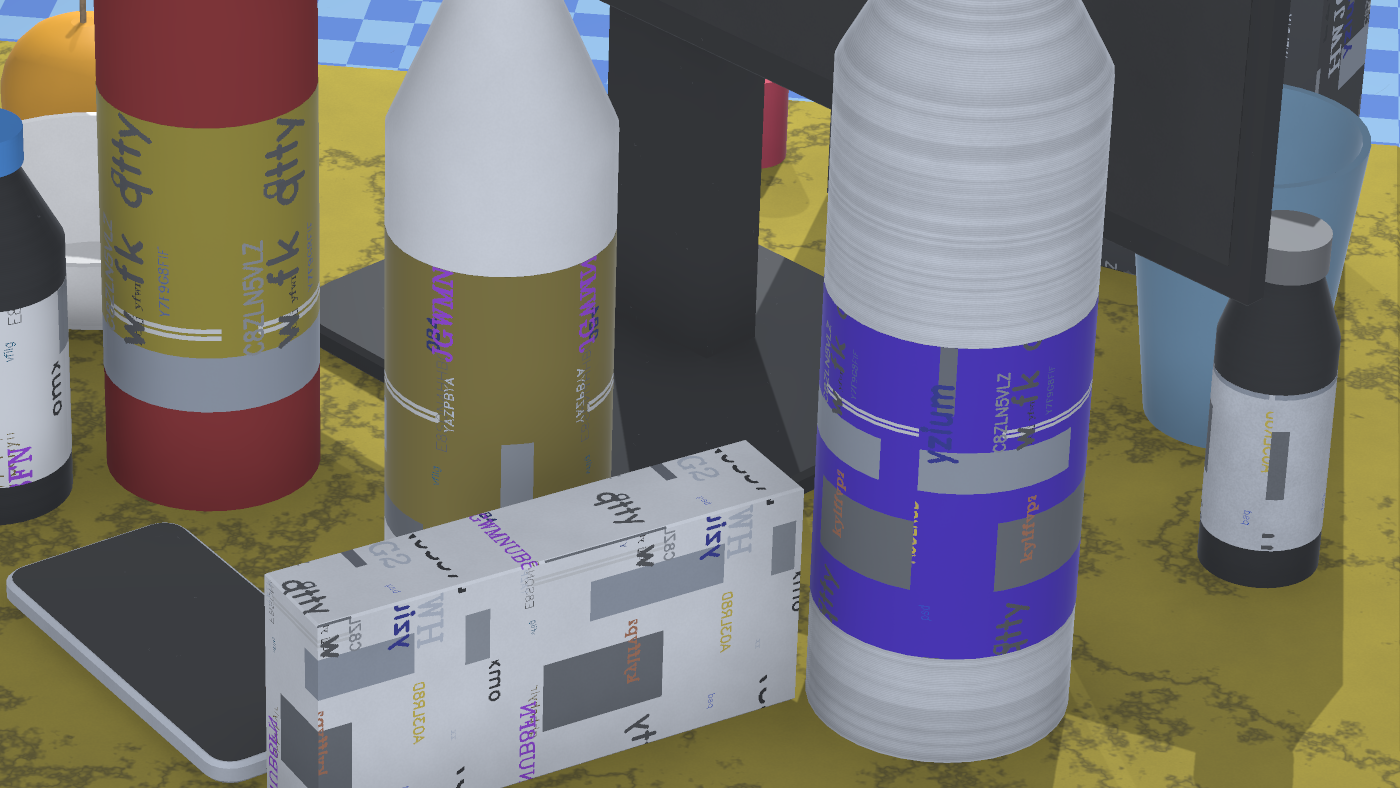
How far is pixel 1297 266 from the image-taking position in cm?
181.6

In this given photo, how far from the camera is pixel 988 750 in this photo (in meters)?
1.77

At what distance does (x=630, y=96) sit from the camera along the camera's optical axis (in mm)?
1963

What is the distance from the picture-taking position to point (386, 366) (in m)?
1.79

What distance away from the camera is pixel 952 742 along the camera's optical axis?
1767 millimetres

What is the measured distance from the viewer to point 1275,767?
1774 mm

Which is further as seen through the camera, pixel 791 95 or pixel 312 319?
pixel 791 95

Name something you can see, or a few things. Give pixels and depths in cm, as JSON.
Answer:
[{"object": "box", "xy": [538, 630], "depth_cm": 172.7}, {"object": "bottle", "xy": [1272, 416], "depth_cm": 183.8}]

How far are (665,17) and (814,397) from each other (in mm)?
150

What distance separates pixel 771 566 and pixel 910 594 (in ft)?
0.17

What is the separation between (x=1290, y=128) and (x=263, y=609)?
1.380ft

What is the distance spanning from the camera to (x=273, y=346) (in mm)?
1873

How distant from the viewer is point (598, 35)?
3759mm

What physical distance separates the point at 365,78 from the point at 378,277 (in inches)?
7.42

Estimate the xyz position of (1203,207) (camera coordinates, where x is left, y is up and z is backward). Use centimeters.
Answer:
(-16.3, 6.0, -175.5)

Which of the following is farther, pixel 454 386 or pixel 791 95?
pixel 791 95

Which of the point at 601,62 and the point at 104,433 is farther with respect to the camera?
the point at 601,62

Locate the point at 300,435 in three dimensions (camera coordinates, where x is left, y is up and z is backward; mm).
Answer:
(140, -15, -1901)
